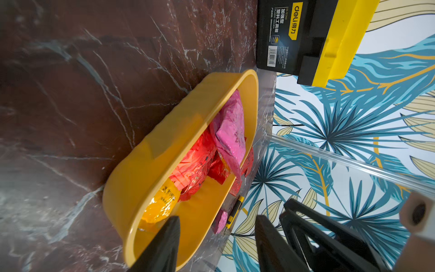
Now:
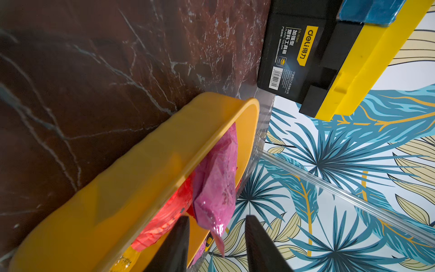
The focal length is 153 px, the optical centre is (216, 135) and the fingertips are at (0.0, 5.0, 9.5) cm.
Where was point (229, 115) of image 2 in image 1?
[232, 83]
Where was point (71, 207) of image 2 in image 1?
[133, 155]
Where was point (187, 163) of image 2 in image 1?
[206, 116]
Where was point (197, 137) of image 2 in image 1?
[211, 100]
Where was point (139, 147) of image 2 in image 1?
[169, 115]
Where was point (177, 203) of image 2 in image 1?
[202, 151]
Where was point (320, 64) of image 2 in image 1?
[309, 34]
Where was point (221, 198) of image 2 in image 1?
[233, 137]
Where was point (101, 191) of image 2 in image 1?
[150, 143]
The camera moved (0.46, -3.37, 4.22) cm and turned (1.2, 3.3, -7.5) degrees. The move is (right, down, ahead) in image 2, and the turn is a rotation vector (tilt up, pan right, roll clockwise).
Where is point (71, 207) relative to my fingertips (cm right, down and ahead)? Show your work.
In image 1: (133, 155)
Lens distortion: small
With the camera's turn undone = (133, 155) rotated by (-1.2, -3.3, 7.5) degrees = (119, 147)
Disparity in y = 147 - 207 = -60 px
Pixels from centre = 147 - 135 = 12 px
Depth = (focal length * move down - pixels from centre * move ahead) / disparity = (153 * (-3.37) - 12 * 4.22) / (-60) = (-515.61 - 50.64) / (-60) = -566.25 / (-60) = 9.4 cm
Right of the camera ≈ -9.0 cm
Down from the camera ≈ 4.2 cm
Offset = (right, down, depth) - fingertips = (-9.0, 4.2, 9.4) - (0.0, 5.0, 9.5) = (-9.0, -0.8, -0.1) cm
Is that point where the fingertips would close? no
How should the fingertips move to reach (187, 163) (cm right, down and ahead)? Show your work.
In image 1: (206, 116)
Lens distortion: small
With the camera's turn undone = (206, 116) rotated by (-1.2, -3.3, 7.5) degrees = (200, 117)
Disparity in y = 117 - 163 = -46 px
Pixels from centre = 117 - 135 = -18 px
Depth = (focal length * move down - pixels from centre * move ahead) / disparity = (153 * (-3.37) - (-18) * 4.22) / (-46) = (-515.61 - (-75.96)) / (-46) = -439.65 / (-46) = 9.6 cm
Right of the camera ≈ -1.9 cm
Down from the camera ≈ 1.6 cm
Offset = (right, down, depth) - fingertips = (-1.9, 1.6, 9.6) - (0.0, 5.0, 9.5) = (-1.9, -3.4, 0.1) cm
Is that point where the fingertips would close? no
